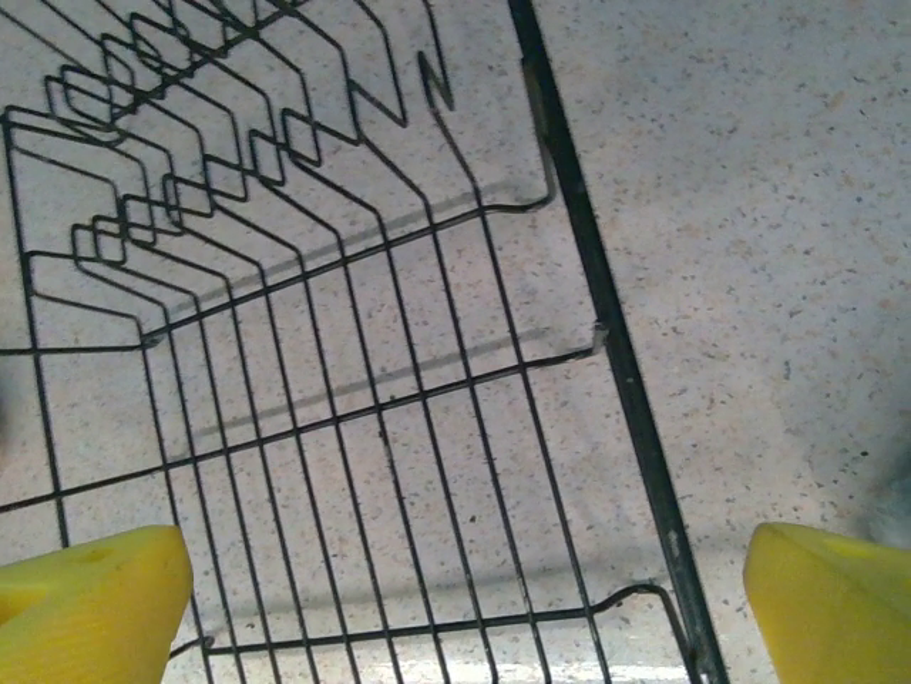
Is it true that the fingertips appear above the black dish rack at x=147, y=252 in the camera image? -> no
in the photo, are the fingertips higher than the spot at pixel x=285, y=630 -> yes
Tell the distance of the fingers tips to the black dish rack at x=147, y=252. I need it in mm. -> around 361 millimeters
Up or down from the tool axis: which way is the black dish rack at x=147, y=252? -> down
